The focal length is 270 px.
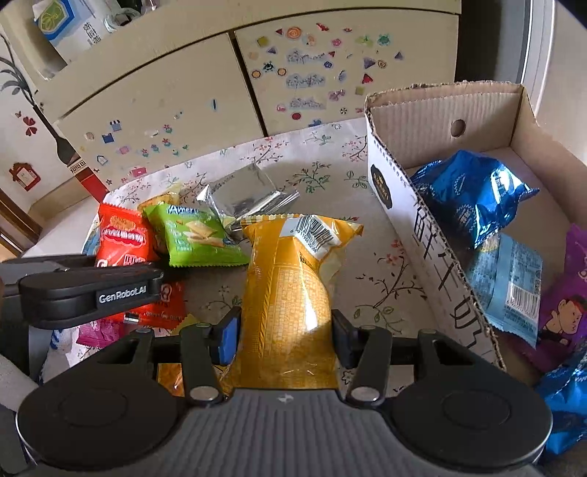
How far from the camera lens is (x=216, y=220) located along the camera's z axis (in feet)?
0.705

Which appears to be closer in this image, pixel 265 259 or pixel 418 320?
pixel 265 259

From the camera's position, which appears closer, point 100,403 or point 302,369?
point 100,403

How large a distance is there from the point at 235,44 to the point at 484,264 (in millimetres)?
303

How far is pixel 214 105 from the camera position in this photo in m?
0.282

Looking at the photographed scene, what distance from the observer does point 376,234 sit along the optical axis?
0.212 metres

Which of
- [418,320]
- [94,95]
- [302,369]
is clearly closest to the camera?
[302,369]

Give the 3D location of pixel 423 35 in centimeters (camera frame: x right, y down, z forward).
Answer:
(16.0, -24.8, 21.1)

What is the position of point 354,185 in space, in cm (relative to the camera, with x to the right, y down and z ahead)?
(6.6, -6.2, 24.9)

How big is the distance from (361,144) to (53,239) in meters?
1.238

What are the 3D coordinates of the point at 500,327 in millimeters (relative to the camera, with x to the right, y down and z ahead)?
(127, 45, 119)

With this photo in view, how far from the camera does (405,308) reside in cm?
17.4

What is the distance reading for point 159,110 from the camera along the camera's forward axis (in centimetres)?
27.5

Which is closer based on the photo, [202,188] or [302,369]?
[302,369]

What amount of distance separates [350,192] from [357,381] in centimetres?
20.6

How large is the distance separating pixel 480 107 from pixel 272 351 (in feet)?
0.865

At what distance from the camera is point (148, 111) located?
27.2 centimetres

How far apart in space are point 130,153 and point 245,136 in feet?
0.538

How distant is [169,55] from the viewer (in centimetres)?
21.9

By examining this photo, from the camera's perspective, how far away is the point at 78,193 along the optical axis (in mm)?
909

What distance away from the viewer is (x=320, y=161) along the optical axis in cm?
27.7

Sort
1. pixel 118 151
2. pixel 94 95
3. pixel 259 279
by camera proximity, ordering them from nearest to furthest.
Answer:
pixel 259 279 < pixel 94 95 < pixel 118 151

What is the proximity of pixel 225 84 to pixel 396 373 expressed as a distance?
0.318m
